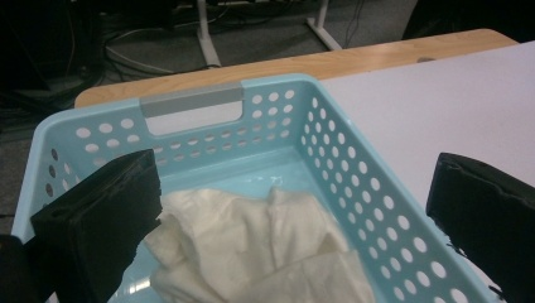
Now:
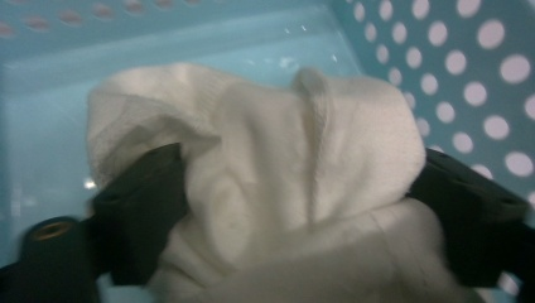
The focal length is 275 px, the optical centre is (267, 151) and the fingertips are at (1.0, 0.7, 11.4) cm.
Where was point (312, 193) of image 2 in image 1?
[273, 252]
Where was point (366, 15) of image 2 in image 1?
[314, 154]
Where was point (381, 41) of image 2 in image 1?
[323, 168]
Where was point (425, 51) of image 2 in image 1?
[343, 174]
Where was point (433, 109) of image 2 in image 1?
[353, 205]
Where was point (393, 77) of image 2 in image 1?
[332, 188]
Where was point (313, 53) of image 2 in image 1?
[287, 175]
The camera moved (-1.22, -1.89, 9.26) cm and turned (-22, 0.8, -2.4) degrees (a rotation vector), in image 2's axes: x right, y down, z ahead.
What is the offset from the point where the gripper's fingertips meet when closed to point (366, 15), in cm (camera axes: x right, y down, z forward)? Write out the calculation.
Match in image 1: (314, 154)
Lens distortion: small
Corrected for the turn = (314, 154) rotated by (22, -0.8, 2.4) degrees = (315, 46)
Parallax in x = 315 - 366 = -51 px
Pixels from centre = 315 - 267 = 48 px
Depth = (focal length × move right - pixels from centre × move ahead) / parallax = (275 × (-1.22) - 48 × 9.26) / (-51) = (-335.5 - 444.48) / (-51) = -779.98 / (-51) = 15.3 cm
Right of the camera = (x - centre x) × depth / focal length = (366 - 267) × 15.3 / 275 = 5.5 cm
Down from the camera = (y - centre y) × depth / focal length = (15 - 151) × 15.3 / 275 = -7.6 cm
Offset = (right, down, depth) - fingertips = (5.5, -7.6, 15.3) - (1.0, 0.7, 11.4) = (4.5, -8.3, 3.9) cm
Between the fingers? no
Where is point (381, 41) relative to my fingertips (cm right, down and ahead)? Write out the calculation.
Match in image 1: (323, 168)
Lens distortion: small
Corrected for the turn = (323, 168) rotated by (22, -0.8, 2.4) degrees = (323, 62)
Parallax in x = 323 - 381 = -58 px
Pixels from centre = 323 - 267 = 56 px
Depth = (focal length × move right - pixels from centre × move ahead) / parallax = (275 × (-1.22) - 56 × 9.26) / (-58) = (-335.5 - 518.56) / (-58) = -854.06 / (-58) = 14.7 cm
Right of the camera = (x - centre x) × depth / focal length = (381 - 267) × 14.7 / 275 = 6.1 cm
Down from the camera = (y - centre y) × depth / focal length = (41 - 151) × 14.7 / 275 = -5.9 cm
Offset = (right, down, depth) - fingertips = (6.1, -5.9, 14.7) - (1.0, 0.7, 11.4) = (5.1, -6.6, 3.3) cm
Between the fingers? no
